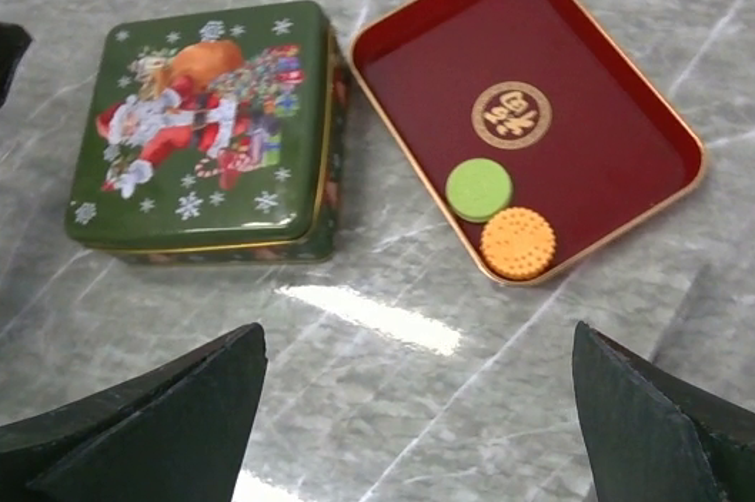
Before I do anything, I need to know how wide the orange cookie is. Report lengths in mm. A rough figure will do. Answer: 47 mm.
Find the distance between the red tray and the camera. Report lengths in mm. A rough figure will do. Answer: 390 mm.
